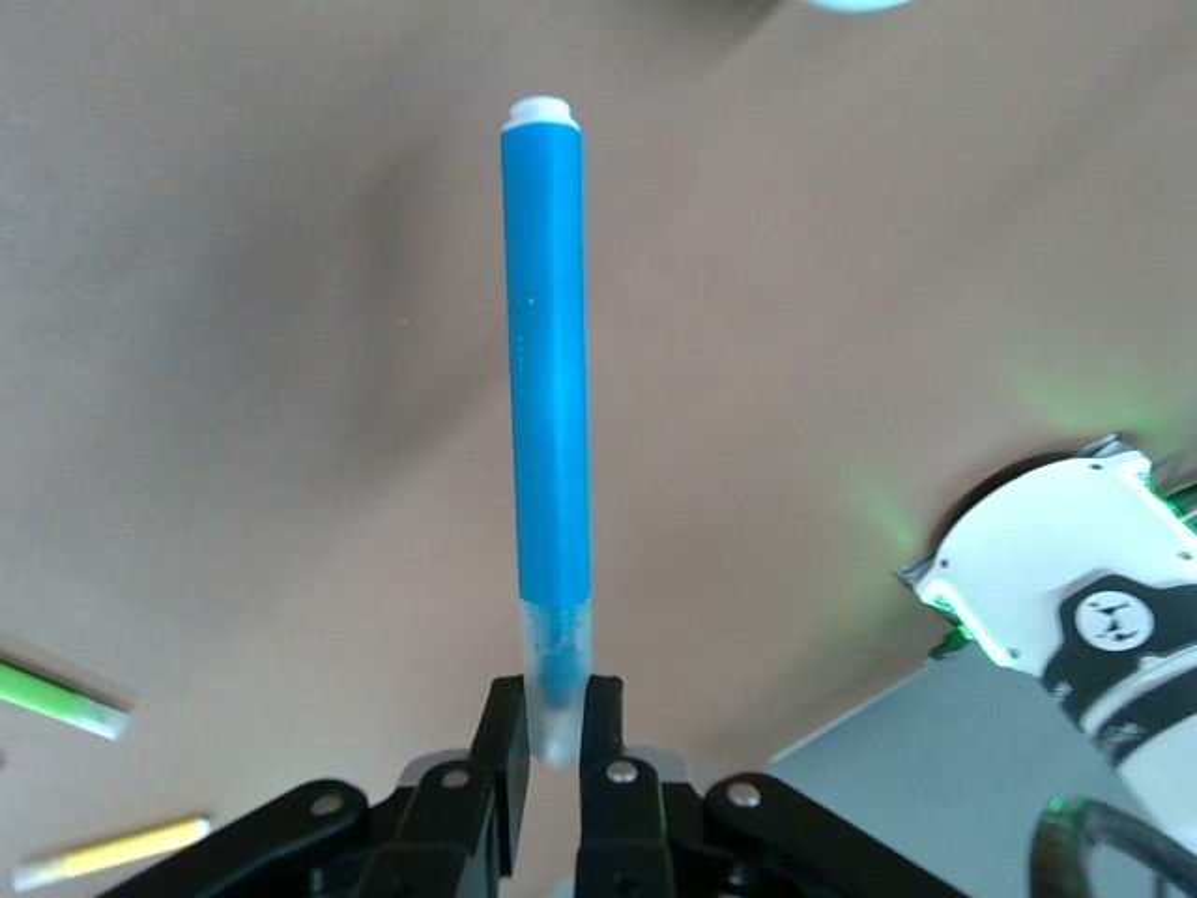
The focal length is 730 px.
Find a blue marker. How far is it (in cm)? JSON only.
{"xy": [543, 139], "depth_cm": 12.1}
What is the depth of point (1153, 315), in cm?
44.1
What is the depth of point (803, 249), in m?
0.34
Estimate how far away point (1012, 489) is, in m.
0.51
